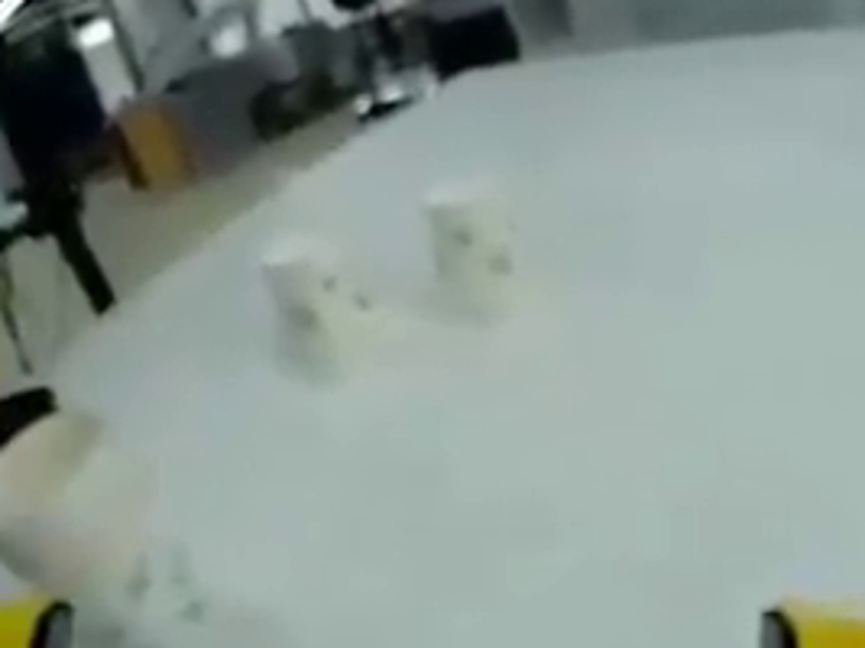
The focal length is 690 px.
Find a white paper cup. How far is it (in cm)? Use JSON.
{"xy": [471, 218], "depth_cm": 39.9}
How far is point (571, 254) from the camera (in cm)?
47.9
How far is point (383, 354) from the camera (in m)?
0.441
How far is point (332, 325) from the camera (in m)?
0.418
